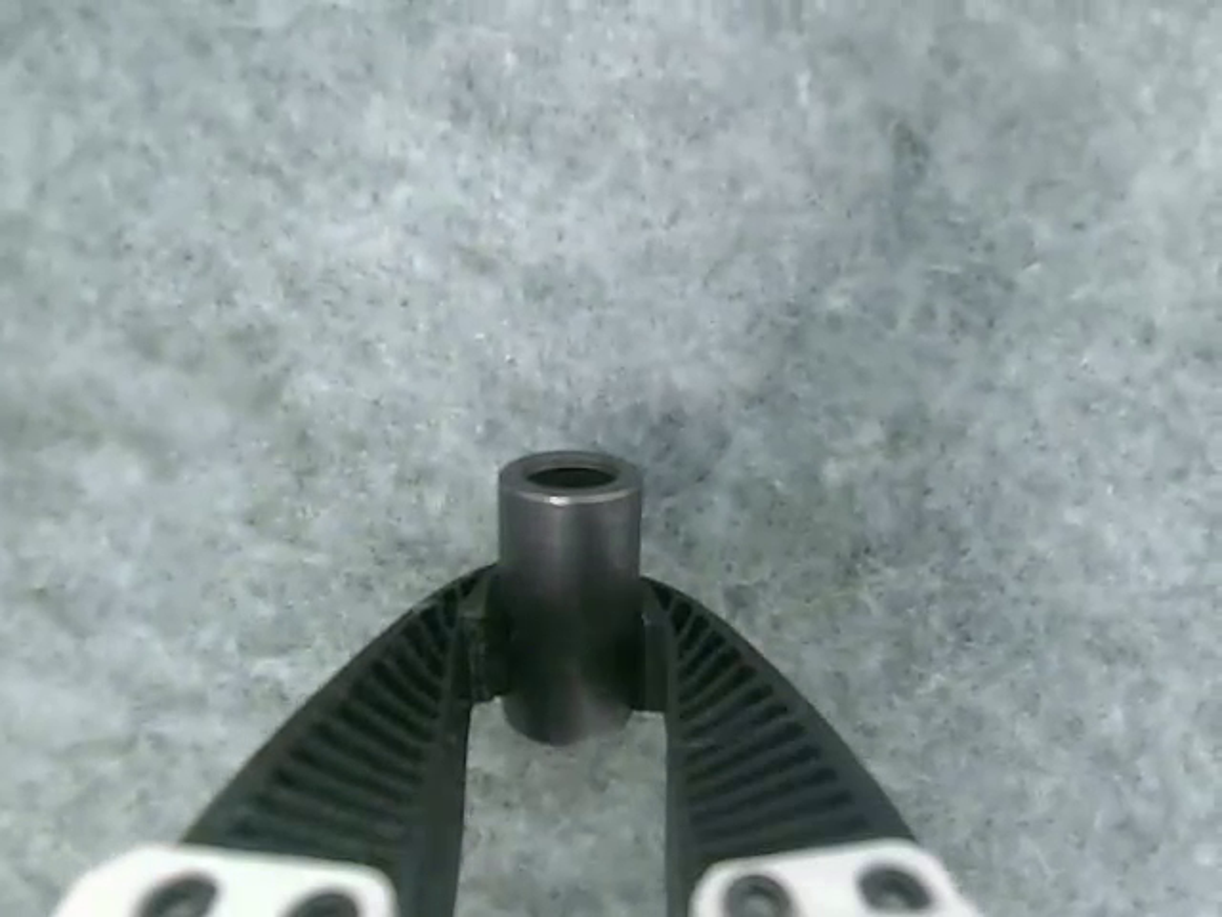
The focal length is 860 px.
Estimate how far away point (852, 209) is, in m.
0.147
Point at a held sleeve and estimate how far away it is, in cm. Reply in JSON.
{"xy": [568, 516], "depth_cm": 10.8}
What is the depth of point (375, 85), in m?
0.135
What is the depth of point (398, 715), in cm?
9.6
